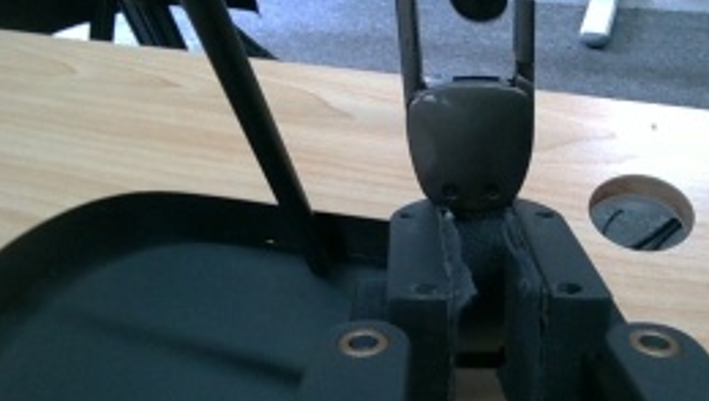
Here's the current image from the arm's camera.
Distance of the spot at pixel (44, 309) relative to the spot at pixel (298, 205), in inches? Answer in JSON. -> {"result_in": 5.8}
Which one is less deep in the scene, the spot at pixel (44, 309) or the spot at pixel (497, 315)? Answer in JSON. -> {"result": "spot at pixel (497, 315)"}
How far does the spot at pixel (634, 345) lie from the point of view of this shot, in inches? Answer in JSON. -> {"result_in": 2.7}
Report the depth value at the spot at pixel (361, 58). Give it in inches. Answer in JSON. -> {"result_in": 60.2}
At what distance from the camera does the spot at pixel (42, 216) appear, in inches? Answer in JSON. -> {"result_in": 14.0}
